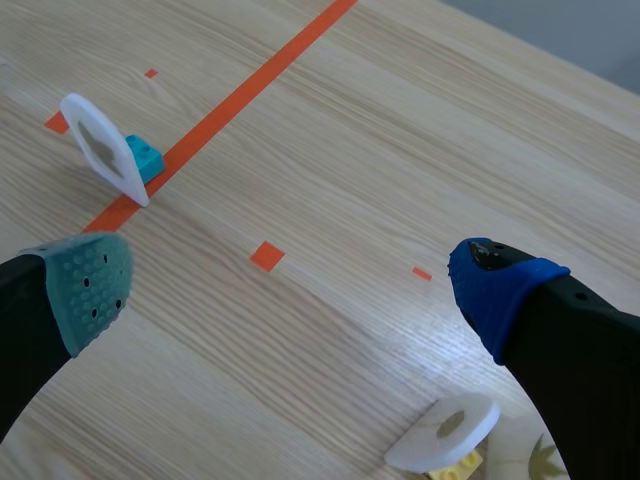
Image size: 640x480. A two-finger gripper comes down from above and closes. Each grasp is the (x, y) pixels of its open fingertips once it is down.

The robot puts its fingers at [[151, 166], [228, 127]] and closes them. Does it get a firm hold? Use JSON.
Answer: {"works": false, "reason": "misses"}

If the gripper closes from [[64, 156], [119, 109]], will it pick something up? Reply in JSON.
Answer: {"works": true}

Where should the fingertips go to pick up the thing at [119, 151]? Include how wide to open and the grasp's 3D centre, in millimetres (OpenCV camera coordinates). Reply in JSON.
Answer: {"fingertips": [[57, 153], [145, 126]], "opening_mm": 58, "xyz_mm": [-152, -67, 264]}

